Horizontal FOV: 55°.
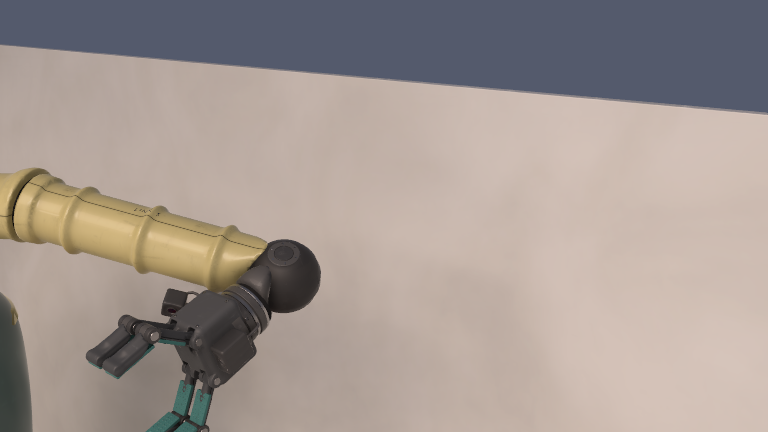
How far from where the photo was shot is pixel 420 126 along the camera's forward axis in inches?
48.04

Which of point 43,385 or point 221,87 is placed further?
point 43,385

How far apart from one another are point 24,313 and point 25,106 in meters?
0.628

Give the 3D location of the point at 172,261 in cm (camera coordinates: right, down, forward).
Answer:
(-24.4, 5.3, 84.8)

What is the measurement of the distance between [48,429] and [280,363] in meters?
1.116

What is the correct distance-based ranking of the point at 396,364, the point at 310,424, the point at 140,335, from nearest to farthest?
the point at 140,335, the point at 396,364, the point at 310,424

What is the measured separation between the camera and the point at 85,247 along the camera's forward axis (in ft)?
2.857

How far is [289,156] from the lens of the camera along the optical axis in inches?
56.04

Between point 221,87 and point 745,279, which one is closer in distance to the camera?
point 745,279

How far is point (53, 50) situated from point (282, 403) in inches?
44.42

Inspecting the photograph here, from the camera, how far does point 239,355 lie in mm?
767

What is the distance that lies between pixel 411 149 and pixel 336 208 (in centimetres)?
20.8

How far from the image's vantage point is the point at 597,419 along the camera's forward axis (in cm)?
108.4

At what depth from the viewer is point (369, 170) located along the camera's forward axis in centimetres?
130.1

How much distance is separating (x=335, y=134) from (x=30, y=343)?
142.1cm

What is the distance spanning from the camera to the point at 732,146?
0.923 meters

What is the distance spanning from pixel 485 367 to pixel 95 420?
51.58 inches

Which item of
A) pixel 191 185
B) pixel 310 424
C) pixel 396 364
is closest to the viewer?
pixel 396 364

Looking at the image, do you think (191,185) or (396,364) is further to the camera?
(191,185)

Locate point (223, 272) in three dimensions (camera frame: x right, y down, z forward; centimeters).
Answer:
(-18.4, 6.5, 84.1)

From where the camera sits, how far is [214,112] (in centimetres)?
154.9

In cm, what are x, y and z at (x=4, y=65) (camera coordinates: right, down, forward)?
(-108.9, -43.2, 211.0)

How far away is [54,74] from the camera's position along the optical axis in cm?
194.1
